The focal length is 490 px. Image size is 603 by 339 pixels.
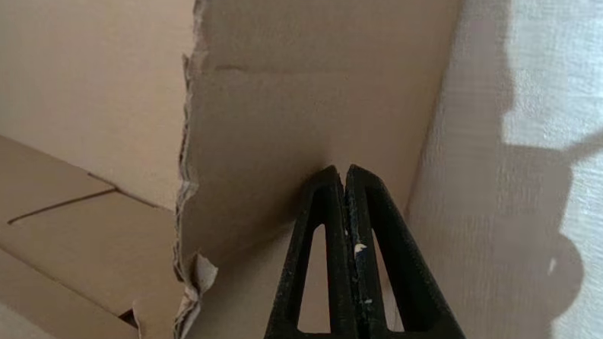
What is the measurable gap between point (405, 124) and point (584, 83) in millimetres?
62

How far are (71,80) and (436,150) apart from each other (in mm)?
201

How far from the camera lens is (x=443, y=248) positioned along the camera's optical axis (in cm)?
20.2

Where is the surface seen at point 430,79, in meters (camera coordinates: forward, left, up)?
(0.180, -0.047, 0.033)

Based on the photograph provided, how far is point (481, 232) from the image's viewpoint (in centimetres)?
19.3

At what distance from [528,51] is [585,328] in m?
0.106

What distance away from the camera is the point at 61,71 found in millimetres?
275

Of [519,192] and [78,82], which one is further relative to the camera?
[78,82]

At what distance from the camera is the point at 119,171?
259 mm

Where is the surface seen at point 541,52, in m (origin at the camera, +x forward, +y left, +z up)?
(0.172, -0.084, 0.041)

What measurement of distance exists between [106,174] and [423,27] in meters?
0.185

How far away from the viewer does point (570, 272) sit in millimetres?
181

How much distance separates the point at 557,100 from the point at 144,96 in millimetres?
186

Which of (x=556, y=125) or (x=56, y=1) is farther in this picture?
(x=56, y=1)

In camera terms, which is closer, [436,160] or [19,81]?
[436,160]

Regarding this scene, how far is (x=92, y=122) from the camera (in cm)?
26.9

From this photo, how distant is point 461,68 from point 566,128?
43 millimetres

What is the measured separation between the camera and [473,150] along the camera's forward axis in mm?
189

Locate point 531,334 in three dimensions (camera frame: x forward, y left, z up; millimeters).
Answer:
(191, -92, -66)

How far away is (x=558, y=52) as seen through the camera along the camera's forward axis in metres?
0.170

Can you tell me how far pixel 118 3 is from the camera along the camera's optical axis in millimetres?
247
